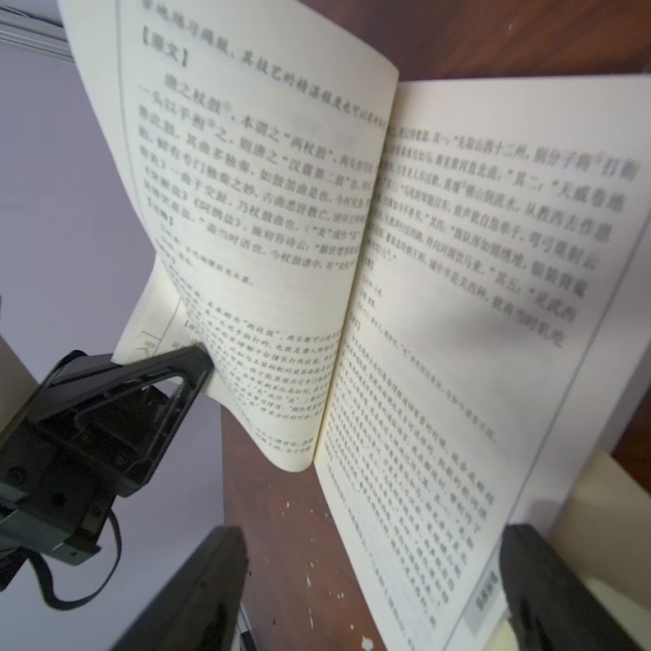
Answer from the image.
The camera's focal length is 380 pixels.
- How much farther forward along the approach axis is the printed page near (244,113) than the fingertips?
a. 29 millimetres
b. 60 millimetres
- b
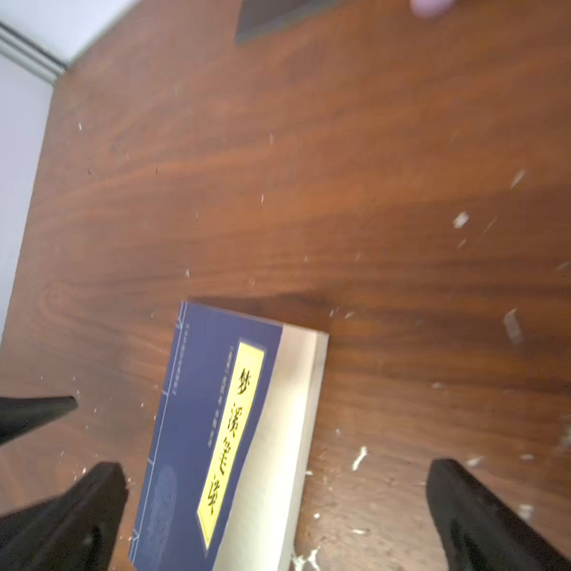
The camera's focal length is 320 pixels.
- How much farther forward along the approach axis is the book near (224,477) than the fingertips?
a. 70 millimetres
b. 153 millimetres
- a
